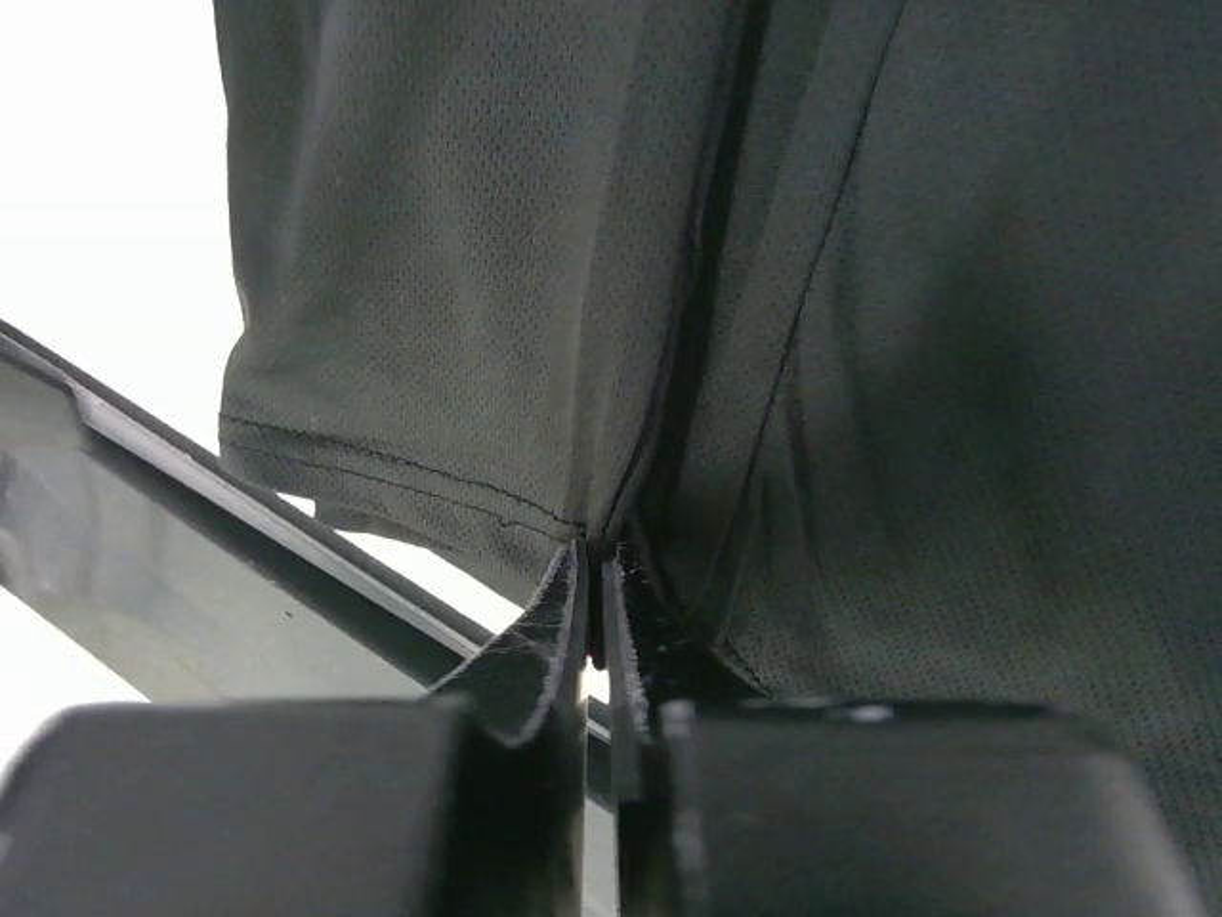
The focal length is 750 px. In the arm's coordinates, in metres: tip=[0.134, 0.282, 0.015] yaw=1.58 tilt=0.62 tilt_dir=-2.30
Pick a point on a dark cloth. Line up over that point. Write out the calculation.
Dark cloth: pixel (816, 300)
Going straight down, the gripper lands at: (597, 564)
Gap right in the image ≈ 0.037 m
Gap up in the image ≈ 0.058 m
Image right, in the arm's axes = (cos(yaw), sin(yaw)) = (cos(1.58), sin(1.58)) = (-0.009, 1.000)
Image up, in the arm's axes = (-sin(yaw), cos(yaw)) = (-1.000, -0.009)
Move = gap right · image right + gap up · image up = 0.037 · (-0.009, 1.000) + 0.058 · (-1.000, -0.009) = (-0.058, 0.036) m
Target = tip + move = (0.134, 0.282) + (-0.058, 0.036) = (0.076, 0.318) m
Length of the move = √((-0.058)² + 0.036²) = 0.068 m
Lined up before moving (within 0.02 m)? 0.068 ≥ 0.02, so no
